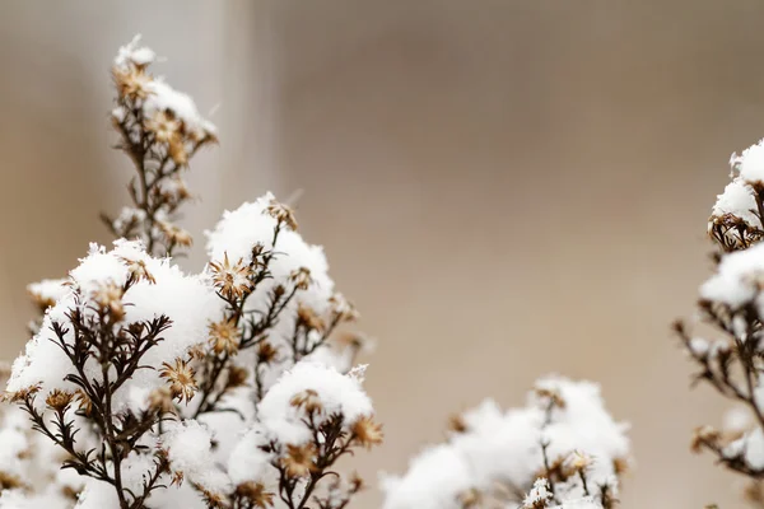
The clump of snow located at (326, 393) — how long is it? 31 millimeters
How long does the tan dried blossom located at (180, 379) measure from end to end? 12 millimeters
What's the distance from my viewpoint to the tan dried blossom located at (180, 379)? 291 millimeters
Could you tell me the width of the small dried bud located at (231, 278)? 13 millimeters
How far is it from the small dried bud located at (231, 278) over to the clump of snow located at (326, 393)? 44 millimeters
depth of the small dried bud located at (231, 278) 303 millimeters
